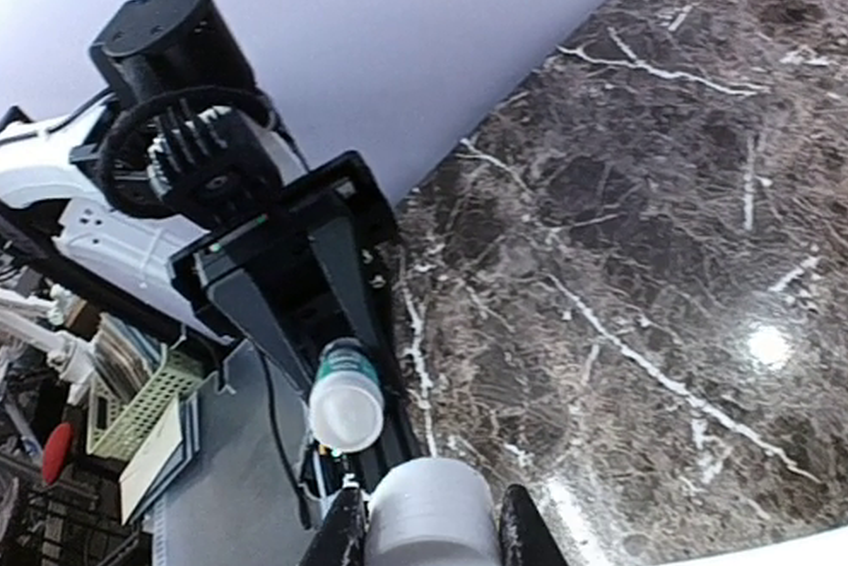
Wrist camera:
Looking at the small white cap located at (346, 399), how wide is it? Answer: 2.2 centimeters
In this picture, how far from the camera is the small white cap located at (346, 399)? Answer: 17.2 centimeters
